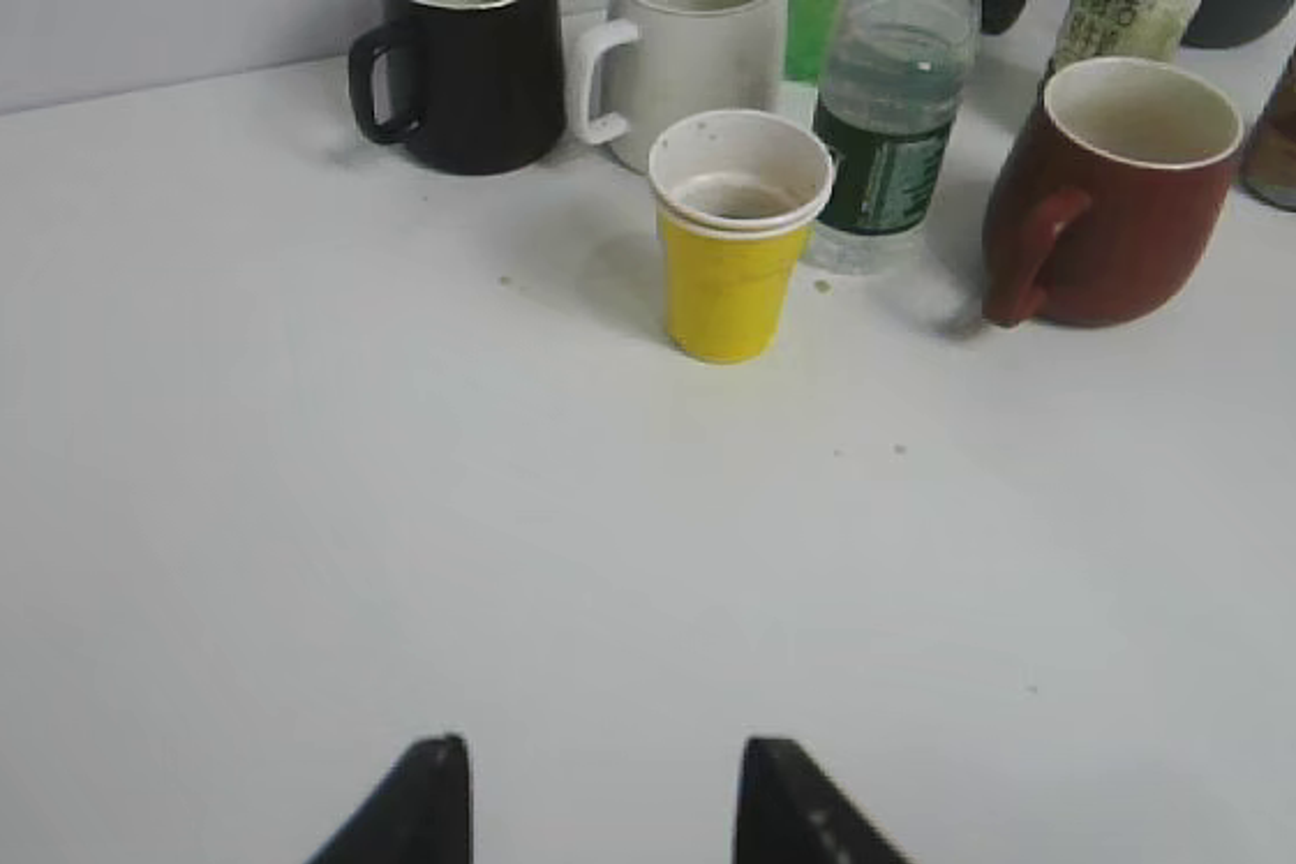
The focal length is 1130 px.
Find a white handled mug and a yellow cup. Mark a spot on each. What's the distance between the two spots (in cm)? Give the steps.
White handled mug: at (675, 58), depth ≈ 52.2 cm
Yellow cup: at (742, 179), depth ≈ 47.8 cm
Offset across the image ≈ 7.2 cm
Depth offset = 52.2 − 47.8 = 4.4 cm
Straight-line distance = √(offset across the image² + depth offset²) = √(7.2² + 4.4²) = 8.4 cm
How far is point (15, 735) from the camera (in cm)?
38.2
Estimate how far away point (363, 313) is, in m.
0.509
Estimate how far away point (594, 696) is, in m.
0.390
